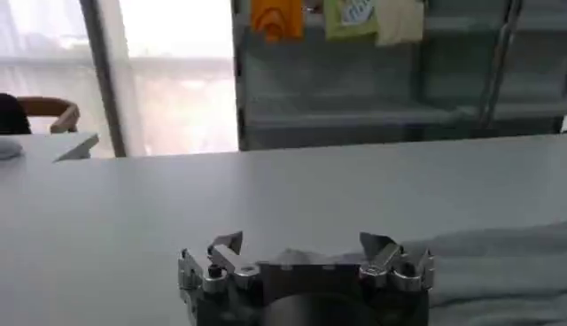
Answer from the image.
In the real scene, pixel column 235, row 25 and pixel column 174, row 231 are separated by 1252 mm, point to point.
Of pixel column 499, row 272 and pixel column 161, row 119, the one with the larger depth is pixel column 161, row 119.
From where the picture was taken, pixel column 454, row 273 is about 265 mm away.
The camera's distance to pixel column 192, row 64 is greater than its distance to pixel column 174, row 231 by 1227 mm.
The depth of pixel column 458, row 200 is 400 mm.
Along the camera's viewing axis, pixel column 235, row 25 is 1346 mm out.
